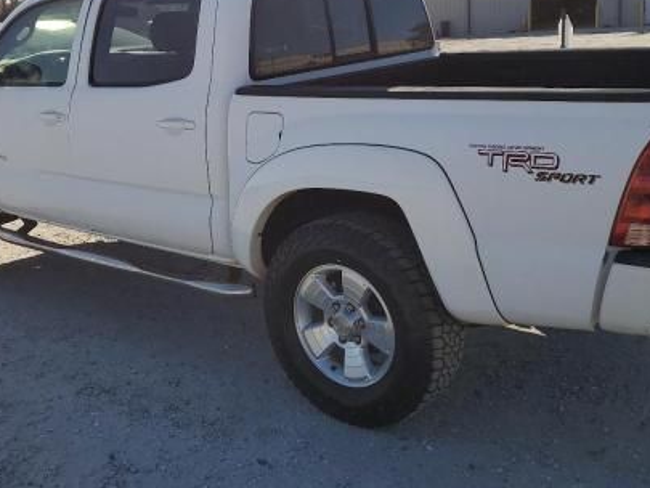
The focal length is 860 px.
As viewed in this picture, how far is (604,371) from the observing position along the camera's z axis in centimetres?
423

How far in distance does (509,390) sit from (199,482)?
1.53 m

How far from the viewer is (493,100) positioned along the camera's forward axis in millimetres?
3103

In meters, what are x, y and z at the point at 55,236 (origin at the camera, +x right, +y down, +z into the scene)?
(-2.27, -0.06, 7.23)

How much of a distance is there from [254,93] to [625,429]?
2170 millimetres

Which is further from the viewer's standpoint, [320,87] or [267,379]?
[267,379]

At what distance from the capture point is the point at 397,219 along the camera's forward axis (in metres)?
3.62

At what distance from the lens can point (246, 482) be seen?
347 cm

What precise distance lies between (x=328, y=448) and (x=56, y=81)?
8.73ft

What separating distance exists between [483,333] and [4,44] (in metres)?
3.41

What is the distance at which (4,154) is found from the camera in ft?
17.3

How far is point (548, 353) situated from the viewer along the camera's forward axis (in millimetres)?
4446

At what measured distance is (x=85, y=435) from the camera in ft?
12.8

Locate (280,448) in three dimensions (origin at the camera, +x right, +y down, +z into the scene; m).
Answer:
(-0.19, 0.87, 3.70)

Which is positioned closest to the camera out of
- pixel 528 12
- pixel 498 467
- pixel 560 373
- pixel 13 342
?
pixel 498 467

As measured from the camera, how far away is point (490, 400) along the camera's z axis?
4022 millimetres

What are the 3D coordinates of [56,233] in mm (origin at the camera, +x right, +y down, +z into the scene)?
(-2290, -91, 7329)

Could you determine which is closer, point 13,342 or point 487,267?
point 487,267

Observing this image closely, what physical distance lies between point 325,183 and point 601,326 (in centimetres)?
123

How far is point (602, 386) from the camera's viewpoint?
4087 mm

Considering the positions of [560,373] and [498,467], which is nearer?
[498,467]

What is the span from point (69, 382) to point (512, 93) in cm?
273

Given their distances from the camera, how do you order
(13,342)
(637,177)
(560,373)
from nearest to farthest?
1. (637,177)
2. (560,373)
3. (13,342)
